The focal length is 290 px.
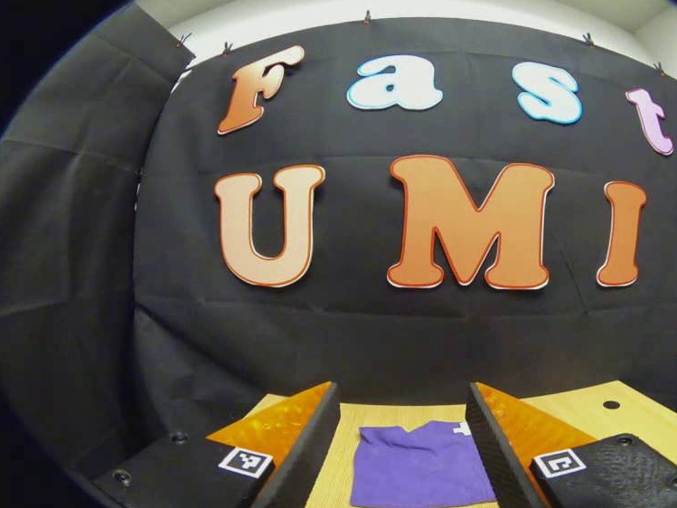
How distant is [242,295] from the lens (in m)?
0.753

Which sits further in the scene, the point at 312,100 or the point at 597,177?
the point at 312,100

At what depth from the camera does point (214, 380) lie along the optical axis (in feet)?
2.622

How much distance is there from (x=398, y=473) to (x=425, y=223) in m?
0.581

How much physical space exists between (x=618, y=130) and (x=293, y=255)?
965 mm

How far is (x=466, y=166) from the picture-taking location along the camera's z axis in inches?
21.99

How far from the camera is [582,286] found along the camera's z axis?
501mm

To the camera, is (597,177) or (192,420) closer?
(597,177)

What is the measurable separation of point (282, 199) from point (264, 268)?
20.0cm

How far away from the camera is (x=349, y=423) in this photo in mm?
606

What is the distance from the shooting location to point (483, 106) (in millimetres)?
537

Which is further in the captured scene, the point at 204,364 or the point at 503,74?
the point at 204,364

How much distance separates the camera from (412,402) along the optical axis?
2.194ft

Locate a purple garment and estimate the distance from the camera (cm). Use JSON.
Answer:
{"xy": [418, 473], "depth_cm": 37.2}

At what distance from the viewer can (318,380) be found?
723 mm

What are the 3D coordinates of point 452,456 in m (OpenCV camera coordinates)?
(0.201, 0.461, 0.407)

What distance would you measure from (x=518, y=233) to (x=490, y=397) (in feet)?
1.793

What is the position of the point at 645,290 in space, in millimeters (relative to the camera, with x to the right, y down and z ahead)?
(826, 99, 444)
